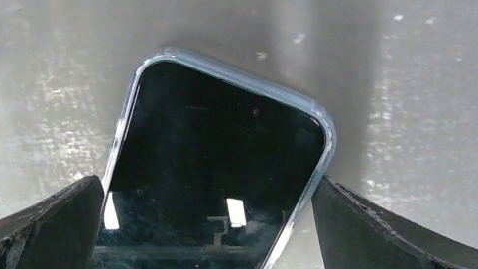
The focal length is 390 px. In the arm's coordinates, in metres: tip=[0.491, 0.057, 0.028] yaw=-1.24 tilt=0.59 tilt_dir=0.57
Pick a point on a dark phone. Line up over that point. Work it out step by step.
Dark phone: pixel (219, 159)
Going straight down, the gripper lands at: (206, 183)
Gap right in the image: about 0.005 m
Gap up in the image: about 0.012 m
Image right, in the arm's axes = (cos(yaw), sin(yaw)) = (cos(-1.24), sin(-1.24)) = (0.325, -0.946)
Image up, in the arm's axes = (-sin(yaw), cos(yaw)) = (0.946, 0.325)
Move = gap right * image right + gap up * image up = 0.005 * (0.325, -0.946) + 0.012 * (0.946, 0.325) = (0.013, -0.001) m
Goal = tip + move = (0.491, 0.057) + (0.013, -0.001) = (0.504, 0.056) m
Length of the move = sqrt(0.013^2 + (-0.001)^2) = 0.013 m
Lined up before moving (within 0.02 m)? 0.013 < 0.02, so yes
